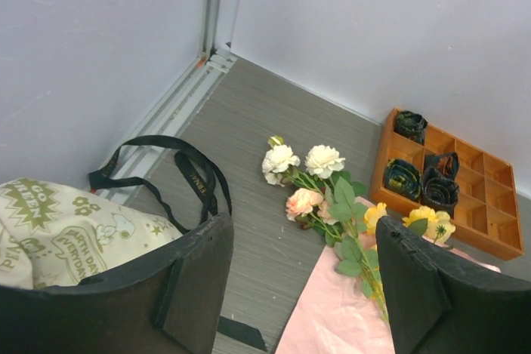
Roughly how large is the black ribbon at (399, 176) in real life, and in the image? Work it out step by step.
Real size ≈ 8.5 cm
Edges: (384, 169), (420, 185)
Size in the image = √((420 − 384)² + (185 − 169)²) = 39 px
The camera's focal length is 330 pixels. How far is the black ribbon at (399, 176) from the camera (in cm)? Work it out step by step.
Depth = focal length × real size / size in the image = 330 × 8.5 / 39 = 71.9 cm
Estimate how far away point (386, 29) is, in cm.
65.5
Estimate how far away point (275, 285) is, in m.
0.523
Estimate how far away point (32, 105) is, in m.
0.371
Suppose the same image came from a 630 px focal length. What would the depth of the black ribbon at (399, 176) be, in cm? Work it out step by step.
Depth = focal length × real size / size in the image = 630 × 8.5 / 39 = 137.3 cm
